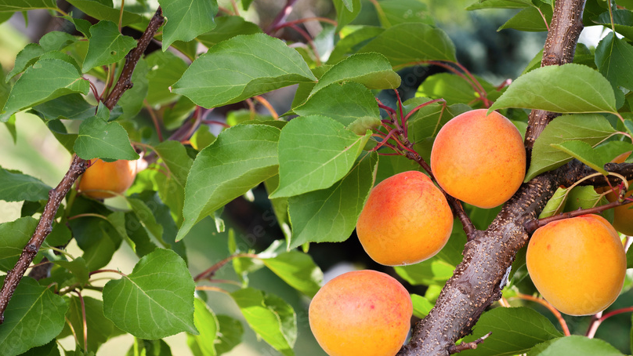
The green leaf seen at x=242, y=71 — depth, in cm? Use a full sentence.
The range from the camera to the green leaf seen at x=242, y=71 is 40.2 centimeters.
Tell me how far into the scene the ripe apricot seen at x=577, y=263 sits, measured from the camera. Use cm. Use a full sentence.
The ripe apricot seen at x=577, y=263 is at a depth of 38.1 centimeters.
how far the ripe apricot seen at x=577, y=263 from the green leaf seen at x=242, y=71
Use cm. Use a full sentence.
The distance from the ripe apricot seen at x=577, y=263 to the green leaf seen at x=242, y=71 is 18.0 centimeters.
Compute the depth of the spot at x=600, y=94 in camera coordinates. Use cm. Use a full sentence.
The z-distance from the camera to the spot at x=600, y=94 is 36.4 centimeters.
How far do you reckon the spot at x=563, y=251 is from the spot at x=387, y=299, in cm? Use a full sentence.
The segment joining the spot at x=563, y=251 and the spot at x=387, y=299 has a length of 8.4 centimeters.
